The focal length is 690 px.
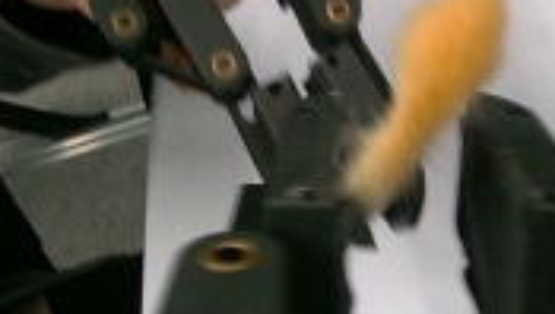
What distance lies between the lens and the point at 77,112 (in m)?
1.466

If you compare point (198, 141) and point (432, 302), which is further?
point (198, 141)

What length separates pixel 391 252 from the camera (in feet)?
0.865

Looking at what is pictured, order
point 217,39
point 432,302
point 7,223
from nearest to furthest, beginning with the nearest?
1. point 217,39
2. point 432,302
3. point 7,223

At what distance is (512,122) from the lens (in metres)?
0.093

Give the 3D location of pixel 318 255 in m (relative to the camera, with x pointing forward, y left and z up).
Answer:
(0.080, -0.005, -0.011)

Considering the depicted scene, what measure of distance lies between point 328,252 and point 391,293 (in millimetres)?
182

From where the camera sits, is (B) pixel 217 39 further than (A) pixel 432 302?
No

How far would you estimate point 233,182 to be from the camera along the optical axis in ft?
1.029

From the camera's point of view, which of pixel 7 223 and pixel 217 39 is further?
pixel 7 223

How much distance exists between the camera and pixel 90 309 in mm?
465

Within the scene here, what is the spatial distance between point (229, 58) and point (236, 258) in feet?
0.308

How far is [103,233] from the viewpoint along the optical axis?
123.7cm

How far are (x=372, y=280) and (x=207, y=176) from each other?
0.099 metres

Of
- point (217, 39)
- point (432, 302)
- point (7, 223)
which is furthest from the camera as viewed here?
point (7, 223)

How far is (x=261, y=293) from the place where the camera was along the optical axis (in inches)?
2.71

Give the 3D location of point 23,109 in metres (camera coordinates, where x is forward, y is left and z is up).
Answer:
(1.384, 0.490, 0.096)

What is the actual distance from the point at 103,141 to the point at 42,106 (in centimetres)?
23.6

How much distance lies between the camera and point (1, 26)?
10.56 inches

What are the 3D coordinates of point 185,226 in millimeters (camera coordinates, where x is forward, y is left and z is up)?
(309, 39, -30)

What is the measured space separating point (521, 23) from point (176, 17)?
200mm

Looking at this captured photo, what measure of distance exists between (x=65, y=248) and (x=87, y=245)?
0.042 m

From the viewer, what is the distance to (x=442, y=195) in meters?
0.270
